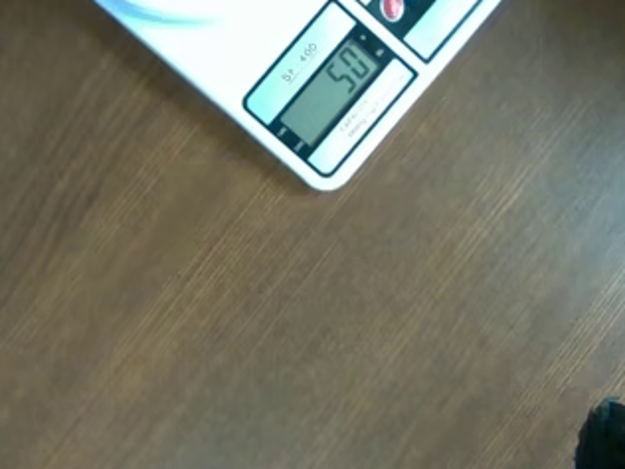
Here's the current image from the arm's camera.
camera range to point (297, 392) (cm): 32.2
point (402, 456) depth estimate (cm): 32.3
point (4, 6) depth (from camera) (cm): 31.9
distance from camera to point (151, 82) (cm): 32.0
